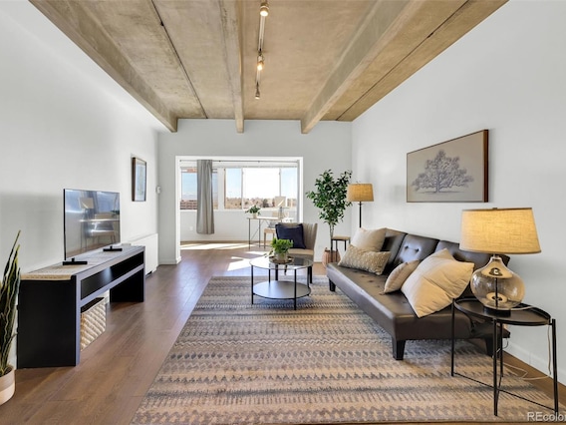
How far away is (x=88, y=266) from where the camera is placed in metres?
2.46

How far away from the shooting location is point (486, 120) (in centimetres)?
267

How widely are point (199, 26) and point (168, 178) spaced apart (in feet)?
11.8

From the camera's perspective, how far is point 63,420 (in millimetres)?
1692

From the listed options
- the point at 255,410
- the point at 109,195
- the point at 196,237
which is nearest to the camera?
the point at 255,410

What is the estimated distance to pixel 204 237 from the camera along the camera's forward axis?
8.79 m

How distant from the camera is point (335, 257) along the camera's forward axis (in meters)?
5.02

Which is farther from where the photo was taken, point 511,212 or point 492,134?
point 492,134

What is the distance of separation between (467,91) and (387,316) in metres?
2.17

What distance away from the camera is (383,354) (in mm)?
2454

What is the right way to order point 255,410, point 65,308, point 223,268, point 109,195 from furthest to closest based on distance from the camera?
point 223,268, point 109,195, point 65,308, point 255,410

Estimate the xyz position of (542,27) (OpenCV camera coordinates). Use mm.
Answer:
(1786, -1274, 2169)

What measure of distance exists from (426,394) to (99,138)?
4.04 meters

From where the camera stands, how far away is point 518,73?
2362 mm

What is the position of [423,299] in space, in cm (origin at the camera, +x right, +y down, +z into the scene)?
(105, 65, 233)

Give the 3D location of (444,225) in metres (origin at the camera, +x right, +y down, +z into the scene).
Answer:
(1.68, 0.14, 3.25)

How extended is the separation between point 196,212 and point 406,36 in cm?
712

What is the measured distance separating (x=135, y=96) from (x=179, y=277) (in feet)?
8.91

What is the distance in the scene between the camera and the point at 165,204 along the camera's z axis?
5.81 meters

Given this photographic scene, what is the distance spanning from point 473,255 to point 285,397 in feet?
6.01

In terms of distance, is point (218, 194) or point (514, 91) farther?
point (218, 194)

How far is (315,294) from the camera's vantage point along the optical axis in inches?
154
